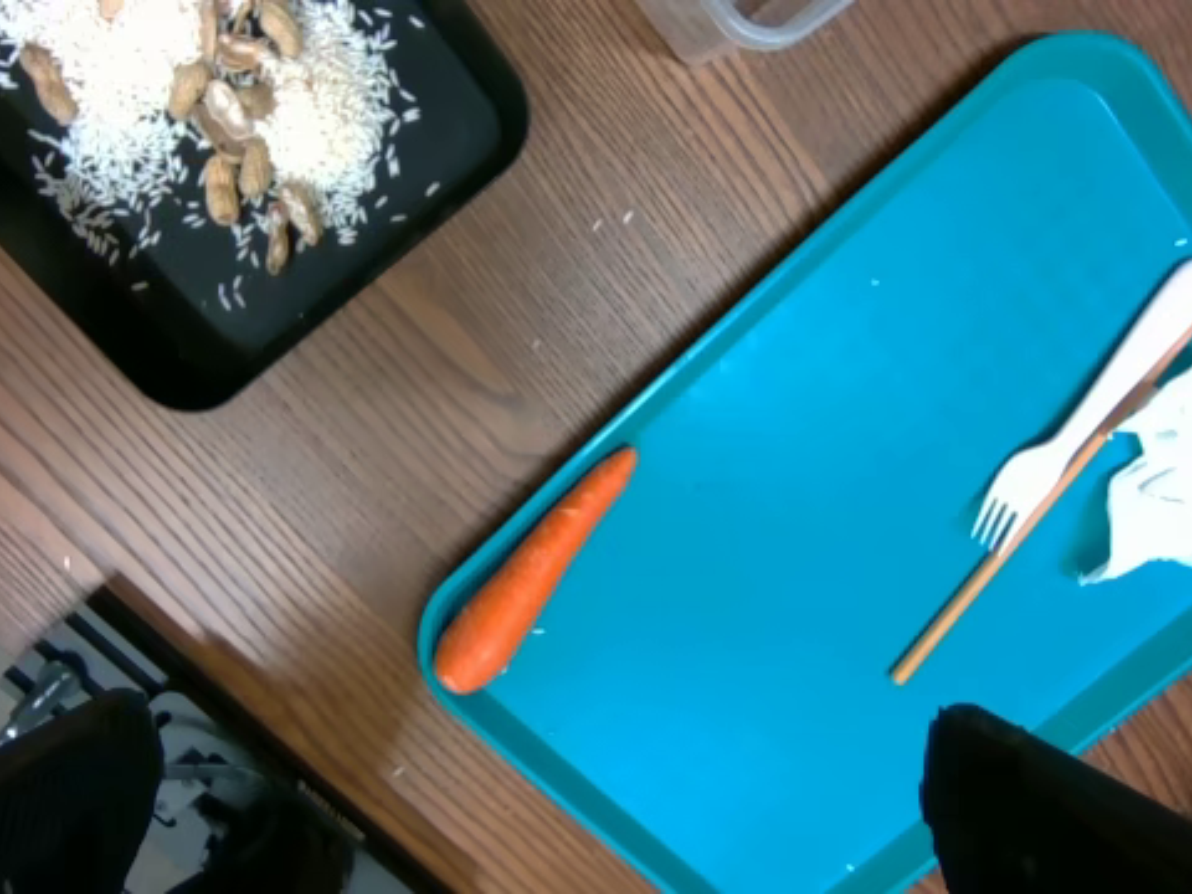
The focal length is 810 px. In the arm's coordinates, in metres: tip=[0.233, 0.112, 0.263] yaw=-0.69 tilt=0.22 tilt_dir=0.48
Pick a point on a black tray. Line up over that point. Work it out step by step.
Black tray: pixel (189, 343)
Spot straight below the gripper: (490, 371)
Gap right in the picture ≈ -0.127 m
Gap up in the picture ≈ 0.012 m
Picture right, in the arm's axes = (cos(yaw), sin(yaw)) = (cos(-0.69), sin(-0.69)) = (0.771, -0.637)
Picture up, in the arm's axes = (-sin(yaw), cos(yaw)) = (0.637, 0.771)
Move = gap right · picture right + gap up · picture up = -0.127 · (0.771, -0.637) + 0.012 · (0.637, 0.771) = (-0.090, 0.090) m
Target = tip + move = (0.233, 0.112) + (-0.090, 0.090) = (0.143, 0.202) m
Length of the move = √((-0.090)² + 0.090²) = 0.127 m
Already lined up (within 0.02 m)? 0.127 ≥ 0.02, so no
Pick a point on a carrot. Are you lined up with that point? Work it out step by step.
Carrot: pixel (483, 636)
Spot straight below the gripper: (490, 371)
Gap right in the picture ≈ -0.004 m
Gap up in the picture ≈ -0.115 m
Picture right, in the arm's axes = (cos(yaw), sin(yaw)) = (cos(-0.69), sin(-0.69)) = (0.771, -0.637)
Picture up, in the arm's axes = (-sin(yaw), cos(yaw)) = (0.637, 0.771)
Move = gap right · picture right + gap up · picture up = -0.004 · (0.771, -0.637) + (-0.115) · (0.637, 0.771) = (-0.076, -0.086) m
Target = tip + move = (0.233, 0.112) + (-0.076, -0.086) = (0.157, 0.026) m
Length of the move = √((-0.076)² + (-0.086)²) = 0.115 m
Lined up (within 0.02 m)? 0.115 ≥ 0.02, so no
